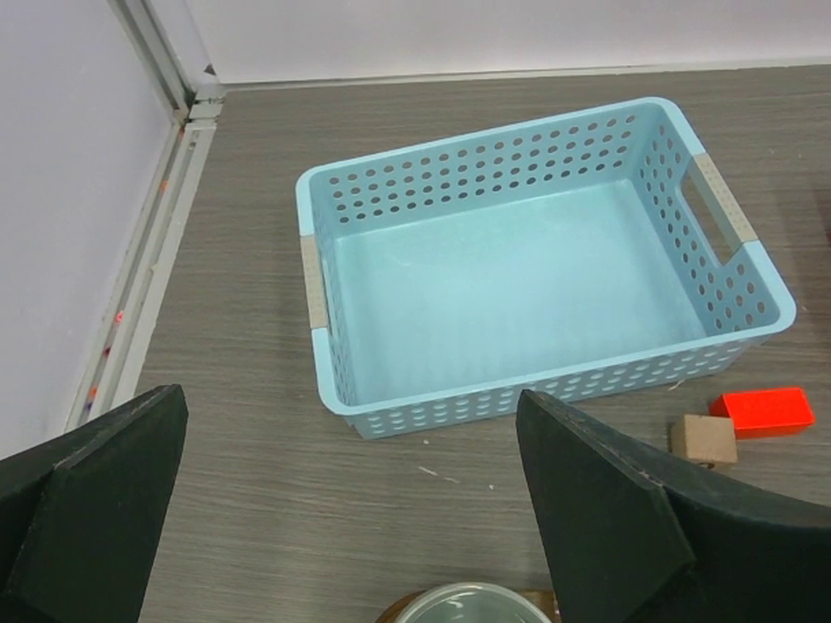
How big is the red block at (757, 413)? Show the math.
Actual size ~ 5.1 cm
Edge pixels: (728, 416), (811, 409)
Size in the image = sqrt((811 - 728)**2 + (416 - 409)**2) = 83 px
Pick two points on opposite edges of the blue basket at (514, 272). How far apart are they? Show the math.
Actual size ~ 29.6 cm
Edge pixels: (309, 310), (747, 222)
Size in the image = sqrt((747 - 309)**2 + (310 - 222)**2) = 447 px
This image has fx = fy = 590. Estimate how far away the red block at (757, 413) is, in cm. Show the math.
Depth = focal length * actual size / size in the image = 590 * 5.1 / 83 = 36.3 cm
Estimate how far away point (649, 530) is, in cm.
8.2
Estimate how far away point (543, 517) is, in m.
0.129
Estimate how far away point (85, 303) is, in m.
0.560
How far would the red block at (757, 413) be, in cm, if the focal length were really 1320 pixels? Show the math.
Depth = focal length * actual size / size in the image = 1320 * 5.1 / 83 = 81.1 cm
